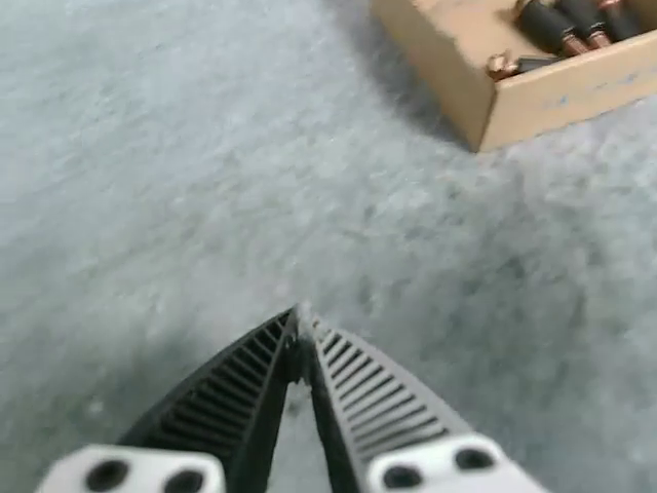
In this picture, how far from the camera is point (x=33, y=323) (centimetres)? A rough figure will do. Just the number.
23

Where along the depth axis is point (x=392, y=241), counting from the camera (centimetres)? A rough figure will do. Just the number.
24

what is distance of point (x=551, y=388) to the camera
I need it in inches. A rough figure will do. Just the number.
8

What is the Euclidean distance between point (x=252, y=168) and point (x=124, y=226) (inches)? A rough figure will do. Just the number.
3

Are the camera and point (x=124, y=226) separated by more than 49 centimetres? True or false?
false

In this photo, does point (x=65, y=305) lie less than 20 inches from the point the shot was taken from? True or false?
true

